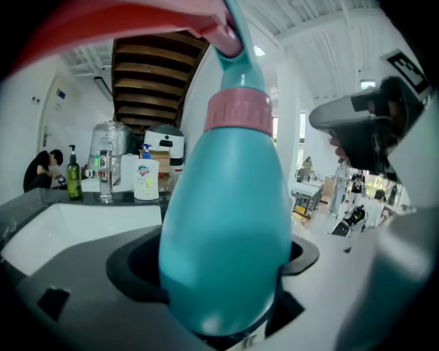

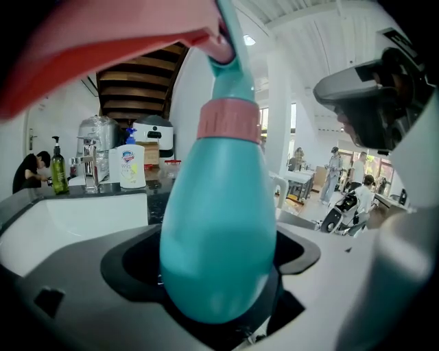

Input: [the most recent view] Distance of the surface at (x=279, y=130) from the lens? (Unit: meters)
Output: approximately 1.08 metres
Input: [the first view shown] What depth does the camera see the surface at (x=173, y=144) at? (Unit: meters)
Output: approximately 1.20 metres
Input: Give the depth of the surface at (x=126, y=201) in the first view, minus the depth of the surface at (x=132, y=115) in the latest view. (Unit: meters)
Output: -1.25 metres
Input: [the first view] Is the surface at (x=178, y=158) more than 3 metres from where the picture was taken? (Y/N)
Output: N
